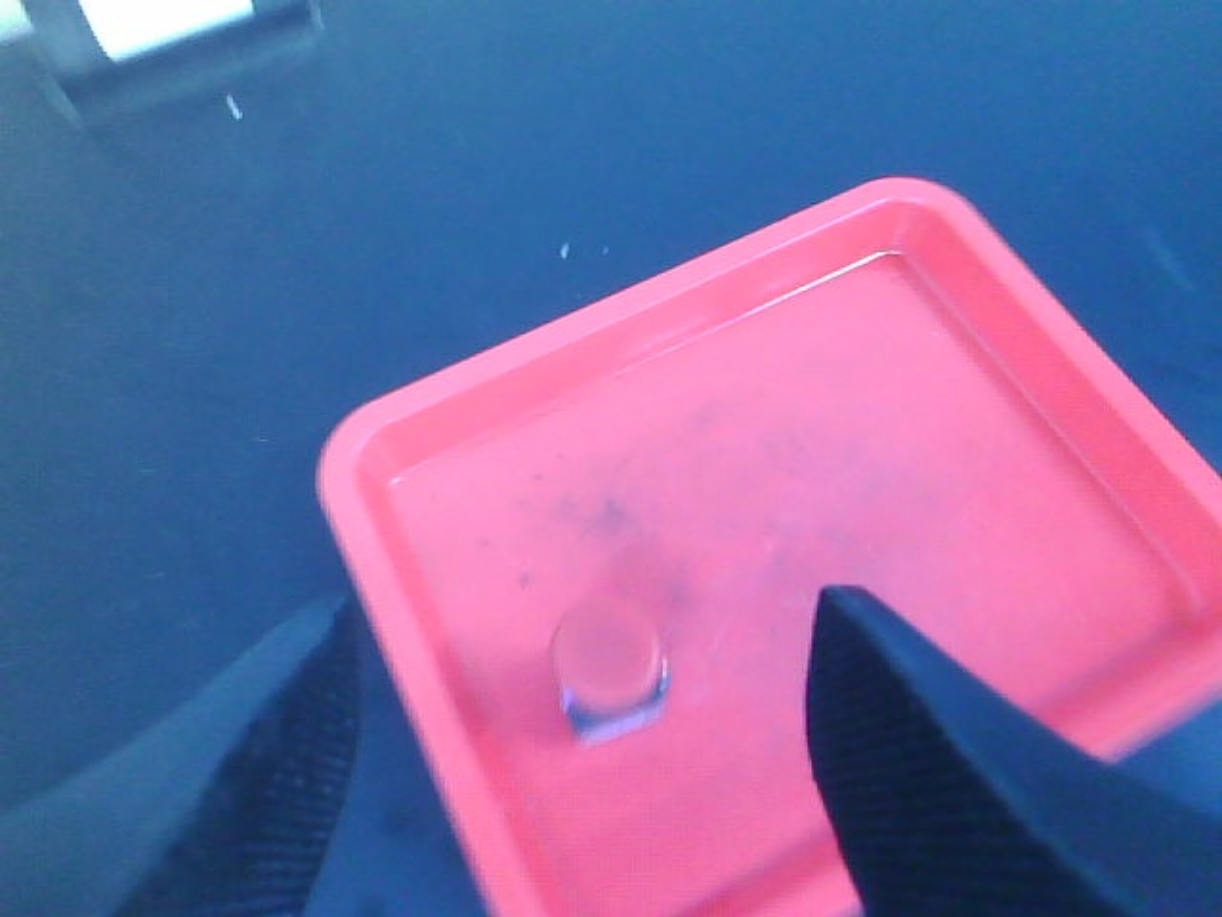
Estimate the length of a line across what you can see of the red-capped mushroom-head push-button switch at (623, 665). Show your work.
Actual size ≈ 3.8 cm
Edges: (557, 678), (666, 657)
Size in the image = √((666 - 557)² + (678 - 657)²) = 111 px
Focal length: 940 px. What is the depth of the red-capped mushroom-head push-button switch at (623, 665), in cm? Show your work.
Distance from the camera = focal length · actual size / size in the image = 940 · 3.8 / 111 = 32.2 cm
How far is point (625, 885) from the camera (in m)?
0.354
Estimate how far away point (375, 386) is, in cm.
47.0
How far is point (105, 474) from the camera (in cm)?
45.2
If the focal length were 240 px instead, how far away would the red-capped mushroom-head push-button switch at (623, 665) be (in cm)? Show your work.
Distance from the camera = focal length · actual size / size in the image = 240 · 3.8 / 111 = 8.2 cm
